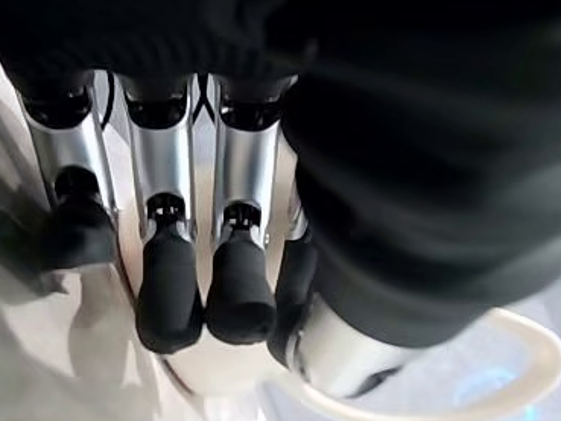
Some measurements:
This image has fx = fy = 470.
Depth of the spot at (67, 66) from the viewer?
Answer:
0.084 meters.
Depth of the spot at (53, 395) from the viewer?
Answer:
0.117 meters.
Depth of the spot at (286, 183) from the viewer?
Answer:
0.173 meters.
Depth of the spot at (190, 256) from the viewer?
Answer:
0.143 meters.
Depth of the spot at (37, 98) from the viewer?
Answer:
0.110 meters.
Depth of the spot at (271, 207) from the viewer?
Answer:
0.156 meters.
